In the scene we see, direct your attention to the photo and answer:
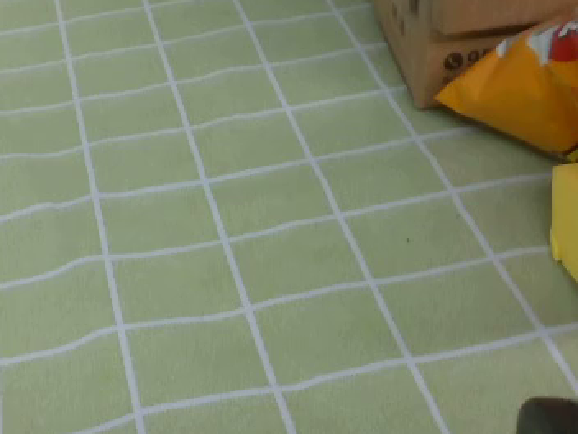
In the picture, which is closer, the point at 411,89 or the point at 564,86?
the point at 564,86

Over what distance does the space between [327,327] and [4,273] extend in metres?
0.135

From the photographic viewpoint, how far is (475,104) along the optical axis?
428 mm

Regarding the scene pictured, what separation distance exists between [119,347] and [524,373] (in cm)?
14.4

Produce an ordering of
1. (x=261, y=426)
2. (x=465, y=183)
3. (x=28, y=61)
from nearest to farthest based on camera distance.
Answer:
1. (x=261, y=426)
2. (x=465, y=183)
3. (x=28, y=61)

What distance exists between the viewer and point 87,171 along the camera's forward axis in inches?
17.60

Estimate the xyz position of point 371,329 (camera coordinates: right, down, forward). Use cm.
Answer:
(3.0, 4.2, 37.0)

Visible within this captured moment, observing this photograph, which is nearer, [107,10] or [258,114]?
[258,114]

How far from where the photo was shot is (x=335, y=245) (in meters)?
0.405

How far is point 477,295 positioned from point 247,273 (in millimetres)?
88

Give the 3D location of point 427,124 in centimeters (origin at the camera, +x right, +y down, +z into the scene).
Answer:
(6.3, -4.3, 46.5)

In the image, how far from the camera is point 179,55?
1.720 feet

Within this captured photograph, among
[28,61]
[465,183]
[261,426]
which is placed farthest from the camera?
[28,61]

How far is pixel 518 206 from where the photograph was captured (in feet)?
1.374

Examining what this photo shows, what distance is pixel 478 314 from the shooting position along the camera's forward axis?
0.374 meters

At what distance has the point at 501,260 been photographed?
0.395m

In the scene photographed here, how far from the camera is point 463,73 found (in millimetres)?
437

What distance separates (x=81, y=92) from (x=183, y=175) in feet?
0.302

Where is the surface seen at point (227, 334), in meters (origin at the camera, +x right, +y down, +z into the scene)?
(-0.023, 0.044, 0.369)

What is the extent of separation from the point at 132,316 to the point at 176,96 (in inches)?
6.03

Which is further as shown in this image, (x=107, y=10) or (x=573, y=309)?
(x=107, y=10)

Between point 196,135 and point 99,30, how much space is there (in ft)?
0.403

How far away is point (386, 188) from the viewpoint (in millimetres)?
431
